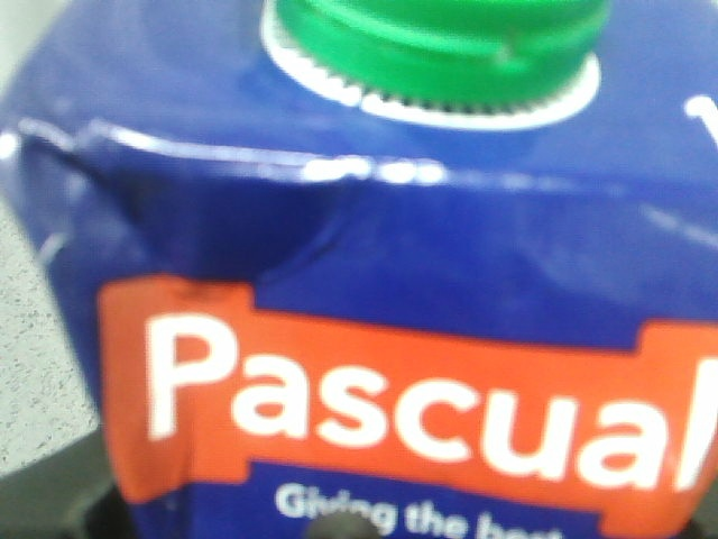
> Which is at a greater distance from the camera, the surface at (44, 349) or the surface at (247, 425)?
the surface at (44, 349)
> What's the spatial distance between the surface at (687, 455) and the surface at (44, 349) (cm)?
29.8 cm
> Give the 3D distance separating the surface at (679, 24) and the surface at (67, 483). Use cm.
9.2 cm
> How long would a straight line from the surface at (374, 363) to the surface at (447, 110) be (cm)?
2.9 cm
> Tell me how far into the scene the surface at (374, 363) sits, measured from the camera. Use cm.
5.3 cm
